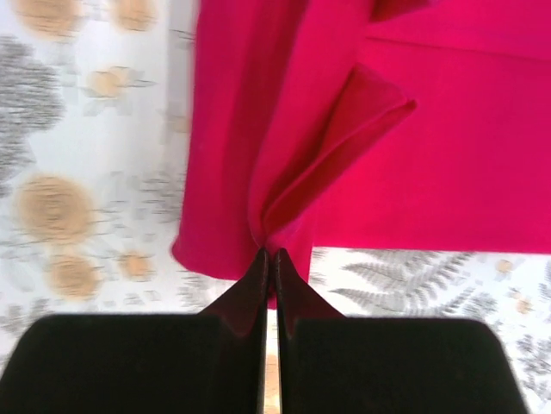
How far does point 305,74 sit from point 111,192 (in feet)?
0.405

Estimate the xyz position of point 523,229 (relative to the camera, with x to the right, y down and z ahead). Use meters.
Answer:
(0.163, 0.012, 0.219)

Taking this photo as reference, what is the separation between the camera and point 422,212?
20.6cm

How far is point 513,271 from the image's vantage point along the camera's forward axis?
0.771 ft

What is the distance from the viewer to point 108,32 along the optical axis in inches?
6.48

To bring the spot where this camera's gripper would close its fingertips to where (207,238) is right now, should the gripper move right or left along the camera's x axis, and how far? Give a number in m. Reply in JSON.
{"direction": "left", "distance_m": 0.035}

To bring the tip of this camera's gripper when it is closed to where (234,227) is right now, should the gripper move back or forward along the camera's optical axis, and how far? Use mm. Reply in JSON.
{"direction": "forward", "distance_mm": 32}

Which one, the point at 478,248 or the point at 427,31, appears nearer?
the point at 427,31

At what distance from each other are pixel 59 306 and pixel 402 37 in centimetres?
25.3

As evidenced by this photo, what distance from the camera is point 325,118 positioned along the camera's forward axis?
0.547 ft

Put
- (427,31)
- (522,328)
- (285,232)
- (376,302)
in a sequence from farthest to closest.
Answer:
(522,328) > (376,302) > (427,31) > (285,232)

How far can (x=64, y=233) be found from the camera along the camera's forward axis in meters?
0.194

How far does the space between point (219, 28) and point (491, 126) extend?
0.162 meters

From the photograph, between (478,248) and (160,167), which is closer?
(160,167)

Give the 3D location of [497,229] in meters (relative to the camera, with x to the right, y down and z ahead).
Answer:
(0.144, 0.012, 0.217)

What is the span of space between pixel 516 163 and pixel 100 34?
0.801ft

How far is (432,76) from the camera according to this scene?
183 mm

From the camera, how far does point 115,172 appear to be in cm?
18.6

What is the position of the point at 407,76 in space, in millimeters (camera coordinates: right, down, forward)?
(71, -72, 181)

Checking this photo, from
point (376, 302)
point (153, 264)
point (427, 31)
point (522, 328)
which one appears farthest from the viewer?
point (522, 328)

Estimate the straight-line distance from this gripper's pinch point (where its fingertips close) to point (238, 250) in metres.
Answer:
0.041

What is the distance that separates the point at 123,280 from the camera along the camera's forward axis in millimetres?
208

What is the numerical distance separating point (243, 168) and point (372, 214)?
8.2 centimetres

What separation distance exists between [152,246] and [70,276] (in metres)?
0.054

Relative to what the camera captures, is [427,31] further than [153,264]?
No

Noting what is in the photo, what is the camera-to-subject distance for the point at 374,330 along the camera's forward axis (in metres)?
0.033

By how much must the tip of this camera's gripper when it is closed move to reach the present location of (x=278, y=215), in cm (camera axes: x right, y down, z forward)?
(0.3, -1.7, 0.4)
